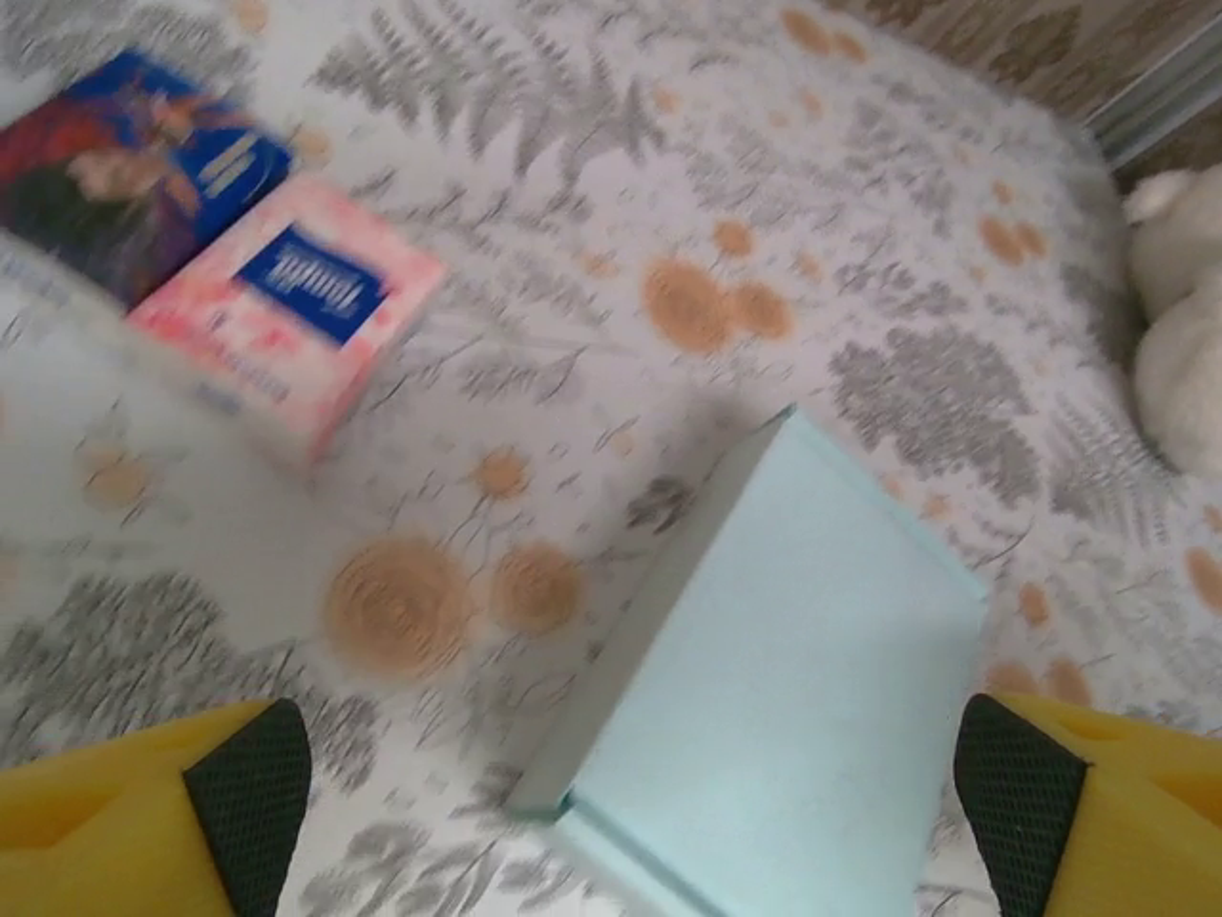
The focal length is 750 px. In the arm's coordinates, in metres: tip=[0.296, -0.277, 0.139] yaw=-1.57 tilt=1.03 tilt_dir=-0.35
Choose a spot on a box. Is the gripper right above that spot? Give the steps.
Box: at (802, 669)
Where the gripper would land: (392, 793)
Offset right in the image ≈ 0.101 m
Offset up in the image ≈ 0.032 m
Image right, in the arm's axes = (cos(yaw), sin(yaw)) = (cos(-1.57), sin(-1.57)) = (0.001, -1.000)
Image up, in the arm's axes = (-sin(yaw), cos(yaw)) = (1.000, 0.001)
Move = offset right × image right + offset up × image up = 0.101 × (0.001, -1.000) + 0.032 × (1.000, 0.001) = (0.032, -0.101) m
Goal = tip + move = (0.296, -0.277) + (0.032, -0.101) = (0.328, -0.378) m
Length of the move = √(0.032² + (-0.101)²) = 0.106 m
Lined up (within 0.02 m)? 0.106 ≥ 0.02, so no
